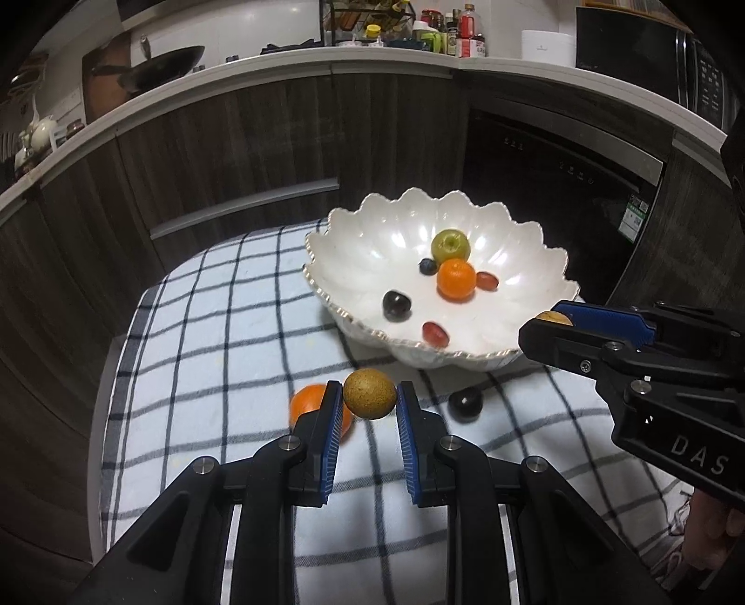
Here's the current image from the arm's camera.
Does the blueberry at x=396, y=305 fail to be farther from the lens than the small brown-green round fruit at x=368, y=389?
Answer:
No
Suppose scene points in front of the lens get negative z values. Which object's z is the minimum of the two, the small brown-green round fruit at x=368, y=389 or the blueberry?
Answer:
The blueberry
